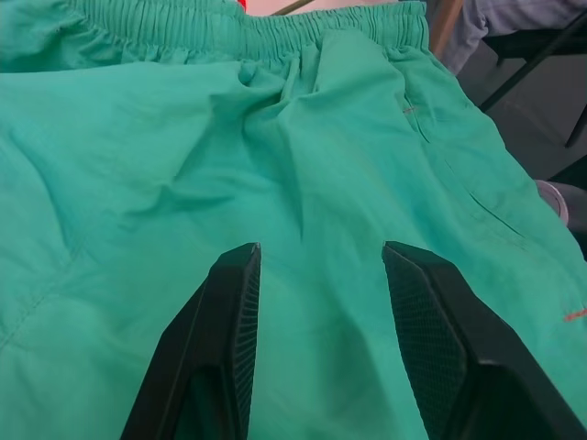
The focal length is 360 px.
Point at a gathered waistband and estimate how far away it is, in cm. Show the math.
Position in the image: (190, 25)
Opposite edges: (98, 28), (426, 31)
Span in the image = √((426 − 98)² + (31 − 28)²) = 328 px
Physical span ≈ 16.9 cm
Depth = focal length × physical span ÷ span in the image = 360 × 16.9 ÷ 328 = 18.5 cm
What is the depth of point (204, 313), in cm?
6.9
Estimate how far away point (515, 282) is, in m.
0.13
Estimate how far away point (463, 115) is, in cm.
19.5
